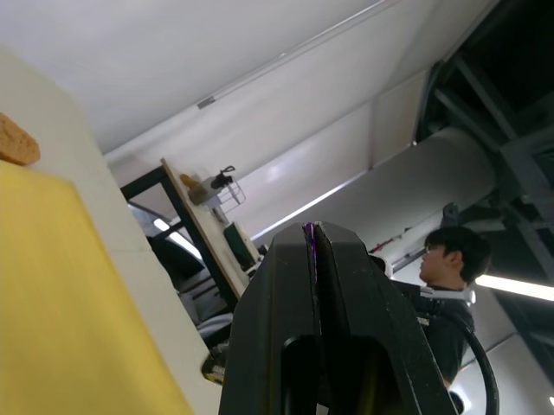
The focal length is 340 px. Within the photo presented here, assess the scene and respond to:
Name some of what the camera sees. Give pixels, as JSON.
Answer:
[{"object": "thin purple plastic fuse", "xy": [309, 231]}]

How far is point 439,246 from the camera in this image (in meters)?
1.158

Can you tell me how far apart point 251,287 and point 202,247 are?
1203mm

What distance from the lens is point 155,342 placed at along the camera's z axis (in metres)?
0.539

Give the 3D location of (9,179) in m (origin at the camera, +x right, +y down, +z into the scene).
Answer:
(-0.307, -0.032, 0.385)

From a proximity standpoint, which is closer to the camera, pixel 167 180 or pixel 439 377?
pixel 439 377

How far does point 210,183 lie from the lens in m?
1.383

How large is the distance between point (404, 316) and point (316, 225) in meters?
0.038

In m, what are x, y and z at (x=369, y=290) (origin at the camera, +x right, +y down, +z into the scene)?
(0.018, 0.016, 0.066)

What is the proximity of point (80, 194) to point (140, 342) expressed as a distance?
28.6 cm

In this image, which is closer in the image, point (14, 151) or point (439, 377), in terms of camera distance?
point (439, 377)

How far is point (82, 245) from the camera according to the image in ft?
1.516

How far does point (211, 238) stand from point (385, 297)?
1284mm

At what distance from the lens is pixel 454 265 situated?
3.636 ft

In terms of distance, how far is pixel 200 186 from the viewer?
4.571 ft

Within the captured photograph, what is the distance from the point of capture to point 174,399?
1.499 ft

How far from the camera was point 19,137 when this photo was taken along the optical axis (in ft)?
1.430
